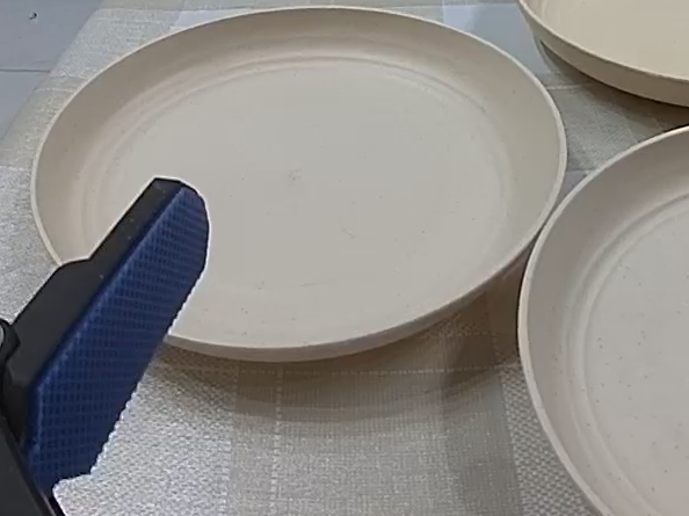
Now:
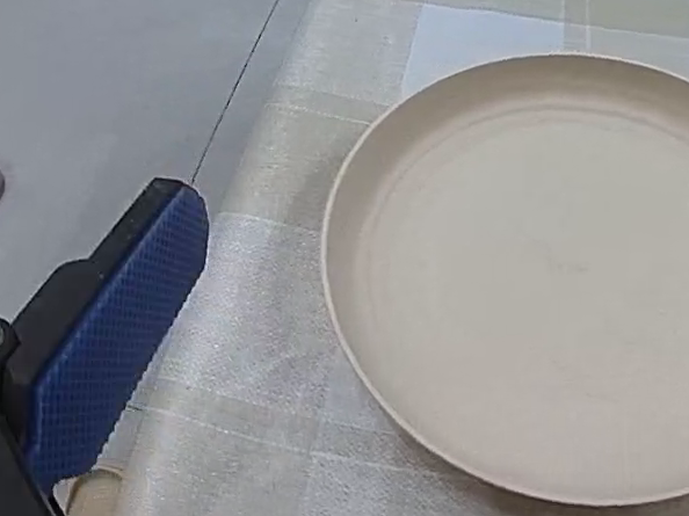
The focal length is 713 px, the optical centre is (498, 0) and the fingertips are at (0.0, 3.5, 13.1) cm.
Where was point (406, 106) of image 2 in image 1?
[123, 63]
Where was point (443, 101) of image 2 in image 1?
[166, 59]
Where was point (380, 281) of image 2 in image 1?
[96, 207]
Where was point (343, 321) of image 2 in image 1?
[46, 230]
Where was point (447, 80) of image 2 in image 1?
[166, 40]
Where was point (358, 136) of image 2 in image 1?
[77, 91]
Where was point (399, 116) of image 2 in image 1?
[117, 72]
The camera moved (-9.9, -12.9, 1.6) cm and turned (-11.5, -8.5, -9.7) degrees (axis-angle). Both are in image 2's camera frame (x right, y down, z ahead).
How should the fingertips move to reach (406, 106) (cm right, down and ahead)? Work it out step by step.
In image 1: (123, 63)
Lens distortion: large, but it has little effect on this depth
With the camera's turn undone = (123, 63) rotated by (11.5, 8.5, 9.7) degrees = (253, -132)
Parallax in y = -132 - 106 = -238 px
Pixels from centre = -132 - 0 = -132 px
Depth = (focal length * move down - pixels from centre * move ahead) / parallax = (713 * (-12.9) - (-132) * 1.6) / (-238) = (-9197.7 - (-211.2)) / (-238) = -8986.5 / (-238) = 37.8 cm
Right of the camera = (x - centre x) * depth / focal length = (406 - 498) * 37.8 / 713 = -4.9 cm
Down from the camera = (y - centre y) * depth / focal length = (106 - 0) * 37.8 / 713 = 5.6 cm
Offset = (right, down, depth) - fingertips = (-4.9, 5.6, 37.8) - (0.0, 3.5, 13.1) = (-4.9, 2.1, 24.7) cm
Would closing now pinch that exact spot? no
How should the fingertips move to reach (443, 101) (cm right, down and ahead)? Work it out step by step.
In image 1: (166, 59)
Lens distortion: large, but it has little effect on this depth
With the camera's turn undone = (166, 59) rotated by (11.5, 8.5, 9.7) degrees = (291, -129)
Parallax in y = -129 - 101 = -230 px
Pixels from centre = -129 - 0 = -129 px
Depth = (focal length * move down - pixels from centre * move ahead) / parallax = (713 * (-12.9) - (-129) * 1.6) / (-230) = (-9197.7 - (-206.4)) / (-230) = -8991.3 / (-230) = 39.1 cm
Right of the camera = (x - centre x) * depth / focal length = (443 - 498) * 39.1 / 713 = -3.0 cm
Down from the camera = (y - centre y) * depth / focal length = (101 - 0) * 39.1 / 713 = 5.5 cm
Offset = (right, down, depth) - fingertips = (-3.0, 5.5, 39.1) - (0.0, 3.5, 13.1) = (-3.0, 2.0, 26.0) cm
Would closing now pinch that exact spot? no
